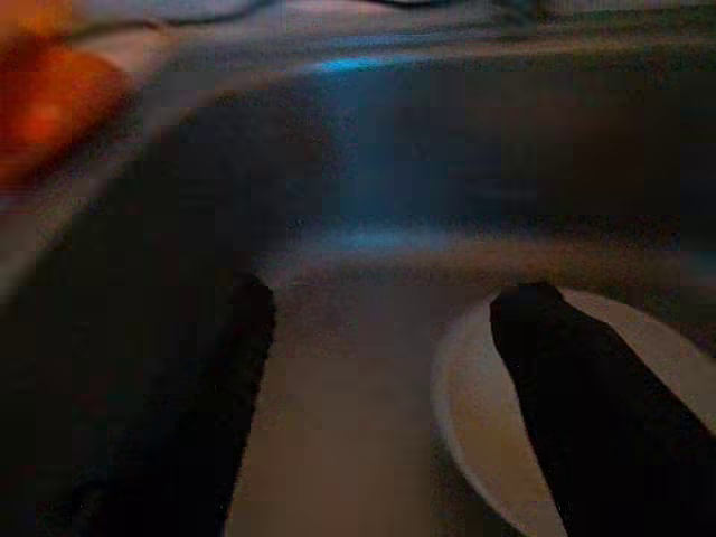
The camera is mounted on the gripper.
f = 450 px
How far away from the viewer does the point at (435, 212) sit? 37.4 cm or so.
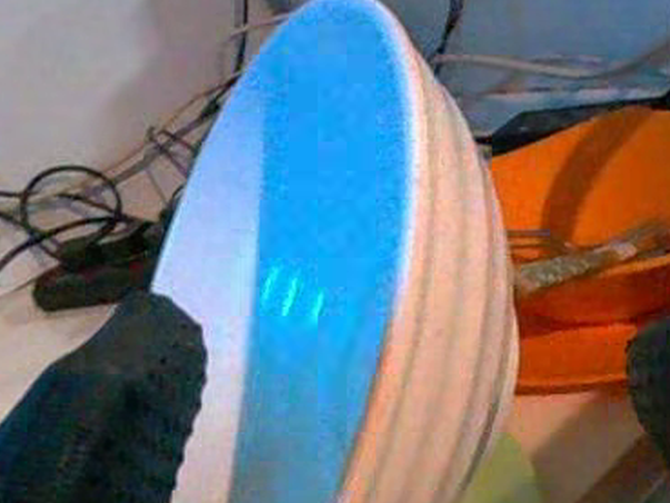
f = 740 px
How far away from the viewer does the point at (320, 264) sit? 25.2 cm or so.
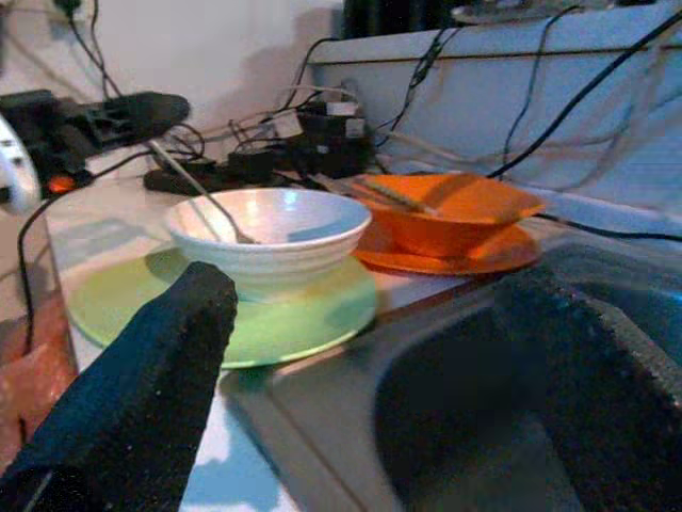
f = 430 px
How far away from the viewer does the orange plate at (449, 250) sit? 42.3 cm or so.
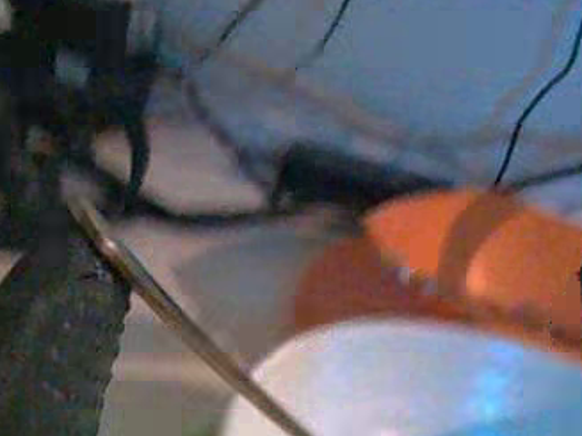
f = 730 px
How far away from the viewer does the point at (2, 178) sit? 38.4 cm or so.
